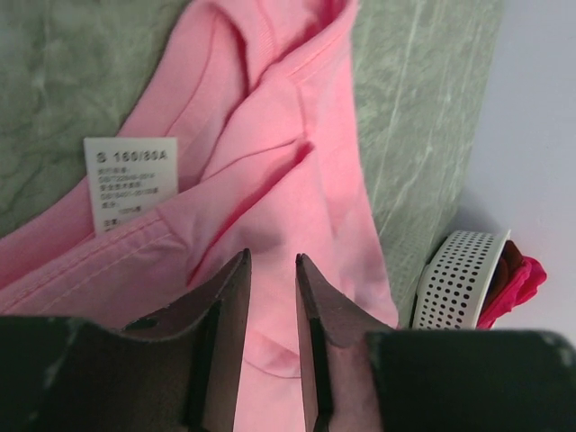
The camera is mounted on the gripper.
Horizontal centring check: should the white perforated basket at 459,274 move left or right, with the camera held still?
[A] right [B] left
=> B
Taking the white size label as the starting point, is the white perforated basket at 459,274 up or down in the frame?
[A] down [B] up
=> A
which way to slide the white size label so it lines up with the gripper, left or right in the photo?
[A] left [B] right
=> B
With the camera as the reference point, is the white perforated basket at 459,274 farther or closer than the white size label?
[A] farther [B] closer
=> A
